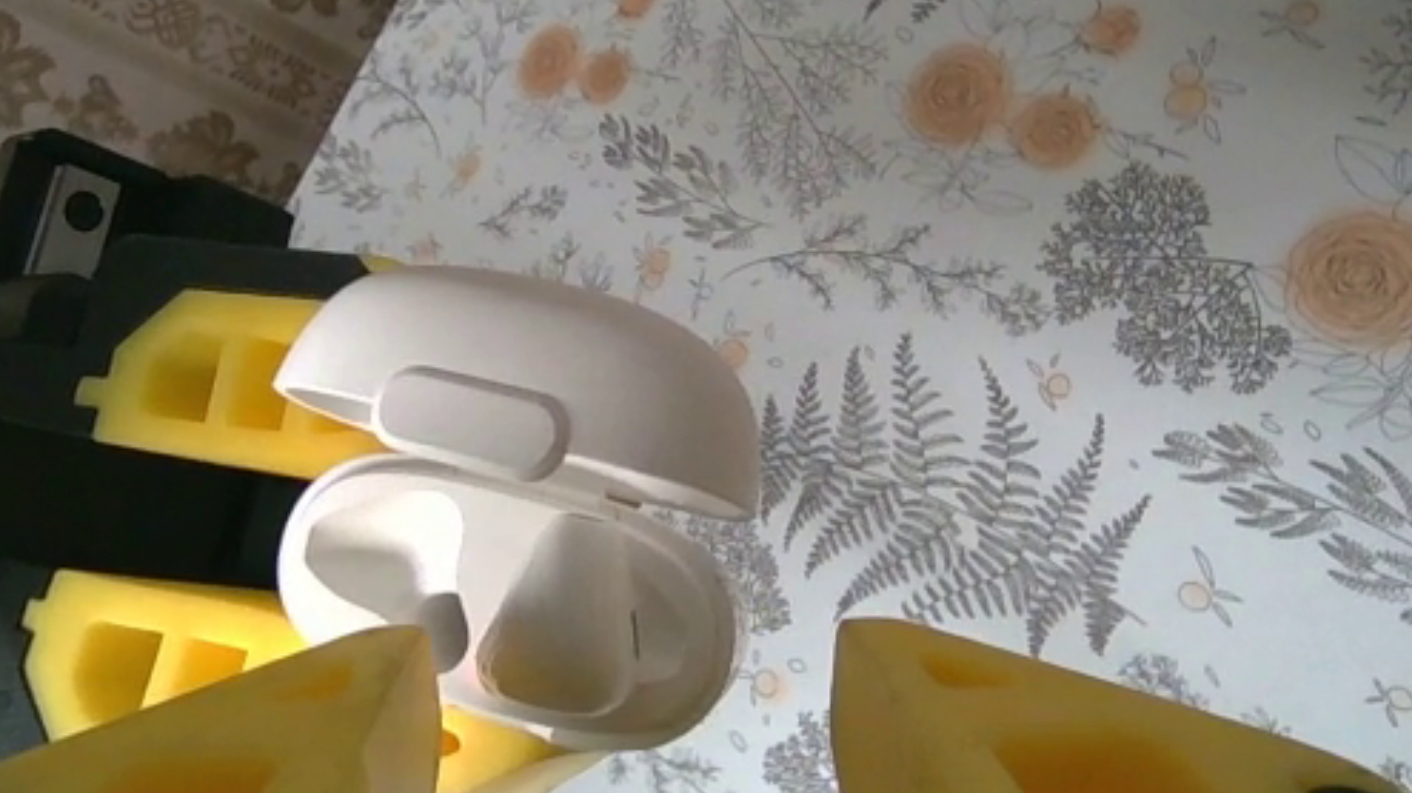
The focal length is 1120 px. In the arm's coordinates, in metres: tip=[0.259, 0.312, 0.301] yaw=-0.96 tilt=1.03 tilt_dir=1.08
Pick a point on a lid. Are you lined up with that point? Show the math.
Lid: pixel (489, 375)
Spot straight below the gripper: (653, 673)
Offset right in the image ≈ -0.002 m
Offset up in the image ≈ 0.022 m
Image right, in the arm's axes = (cos(yaw), sin(yaw)) = (cos(-0.96), sin(-0.96)) = (0.574, -0.819)
Image up, in the arm's axes = (-sin(yaw), cos(yaw)) = (0.819, 0.574)
Move = offset right · image right + offset up · image up = -0.002 · (0.574, -0.819) + 0.022 · (0.819, 0.574) = (0.017, 0.014) m
New position = tip + move = (0.259, 0.312) + (0.017, 0.014) = (0.276, 0.326) m
Length of the move = √(0.017² + 0.014²) = 0.022 m
Lined up (within 0.02 m)? 0.022 ≥ 0.02, so no
